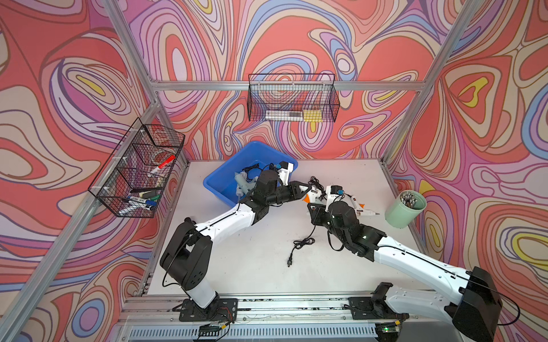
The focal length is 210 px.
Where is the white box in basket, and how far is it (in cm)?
(289, 115), 84.8 cm
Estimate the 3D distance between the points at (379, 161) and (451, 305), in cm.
89.2
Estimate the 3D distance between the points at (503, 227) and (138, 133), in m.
1.250
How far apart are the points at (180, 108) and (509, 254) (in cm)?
132.3
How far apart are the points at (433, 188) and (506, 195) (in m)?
0.279
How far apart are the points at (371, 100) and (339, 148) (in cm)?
30.7
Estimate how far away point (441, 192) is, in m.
0.837
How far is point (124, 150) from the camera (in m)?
0.731
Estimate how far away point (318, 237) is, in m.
0.927
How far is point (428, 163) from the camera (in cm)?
91.2
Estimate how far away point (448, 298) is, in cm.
43.8
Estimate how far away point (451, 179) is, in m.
0.792
